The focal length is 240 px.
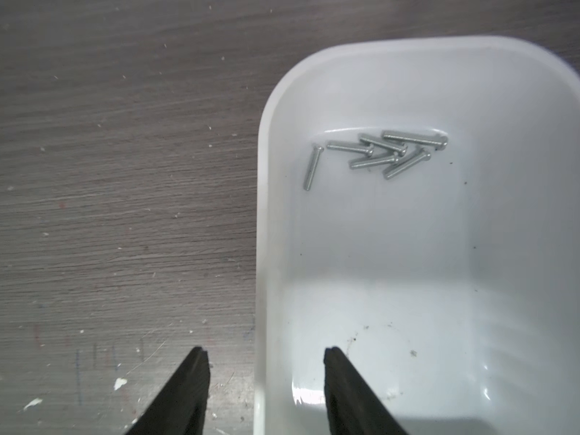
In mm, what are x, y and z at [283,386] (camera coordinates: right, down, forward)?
(-5, 109, 167)

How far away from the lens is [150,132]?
20.0 centimetres

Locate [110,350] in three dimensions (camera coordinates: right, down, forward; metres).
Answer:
(-0.141, 0.097, 0.179)

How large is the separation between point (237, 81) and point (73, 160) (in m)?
0.156

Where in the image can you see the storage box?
(262, 226)

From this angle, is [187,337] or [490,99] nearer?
[490,99]

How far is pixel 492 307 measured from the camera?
0.177 m

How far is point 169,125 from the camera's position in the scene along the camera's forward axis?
0.200m

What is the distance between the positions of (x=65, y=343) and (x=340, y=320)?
0.710ft

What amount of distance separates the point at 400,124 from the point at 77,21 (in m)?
0.301

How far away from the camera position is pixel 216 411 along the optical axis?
0.173m

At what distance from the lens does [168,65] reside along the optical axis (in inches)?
8.14

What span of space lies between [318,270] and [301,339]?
0.046 metres

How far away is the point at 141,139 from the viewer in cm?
19.9

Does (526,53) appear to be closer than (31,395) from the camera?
Yes

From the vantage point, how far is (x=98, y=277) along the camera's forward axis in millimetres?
185

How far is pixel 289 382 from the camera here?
16.8 centimetres

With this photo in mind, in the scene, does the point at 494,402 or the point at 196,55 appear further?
the point at 196,55
